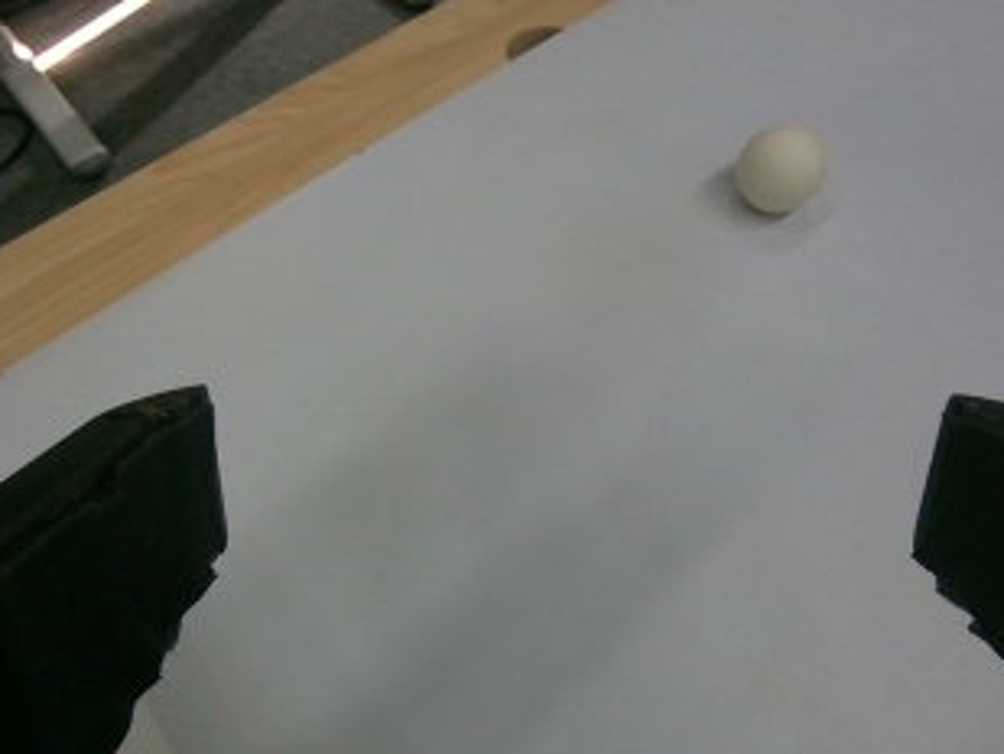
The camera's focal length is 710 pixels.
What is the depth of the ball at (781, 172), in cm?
32.6
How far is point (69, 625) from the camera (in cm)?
6.2
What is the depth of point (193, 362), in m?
0.310
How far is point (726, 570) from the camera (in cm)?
26.1
